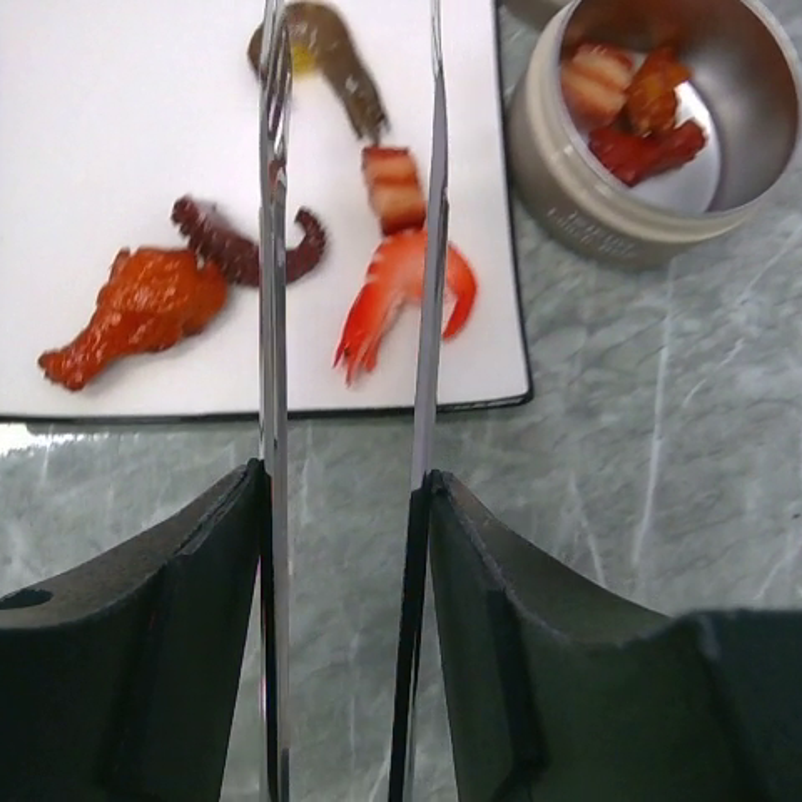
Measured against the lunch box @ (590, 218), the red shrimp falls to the left in the image.
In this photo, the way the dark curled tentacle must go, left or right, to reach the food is right.
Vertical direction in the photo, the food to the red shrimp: down.
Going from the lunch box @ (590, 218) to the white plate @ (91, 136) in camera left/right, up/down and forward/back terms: 0.203 m to the left, 0.033 m up and 0.002 m back.
